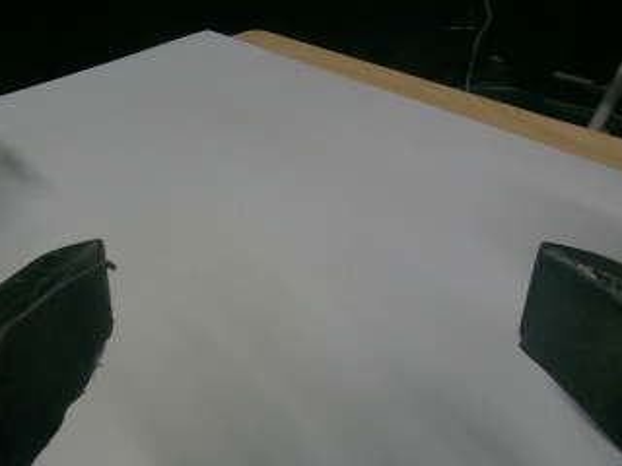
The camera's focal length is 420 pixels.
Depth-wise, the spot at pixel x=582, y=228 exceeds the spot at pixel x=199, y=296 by 2.2 inches.
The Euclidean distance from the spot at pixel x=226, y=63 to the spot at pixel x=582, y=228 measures 16.8 inches.
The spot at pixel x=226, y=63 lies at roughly 21.0 inches from the camera.
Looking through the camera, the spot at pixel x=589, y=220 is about 12.8 inches away.
